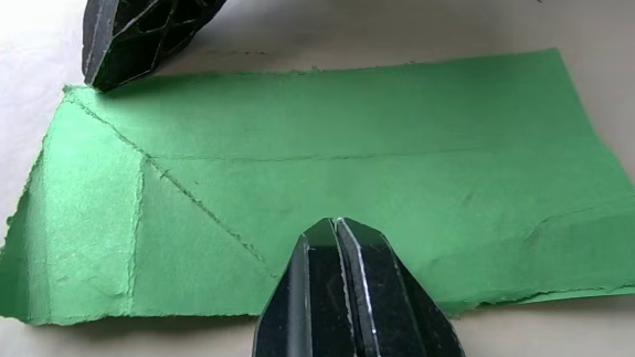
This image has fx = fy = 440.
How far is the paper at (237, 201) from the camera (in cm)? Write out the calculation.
Actual span: about 15.2 cm
Opposite edges: (10, 217), (625, 174)
Apparent span = sqrt((625 - 10)^2 + (217 - 174)^2) = 617 px
Distance = focal length * actual span / apparent span = 440 * 15.2 / 617 = 10.8 cm
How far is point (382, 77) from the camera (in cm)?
12.8
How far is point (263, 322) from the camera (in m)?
0.066
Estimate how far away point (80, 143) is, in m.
0.113
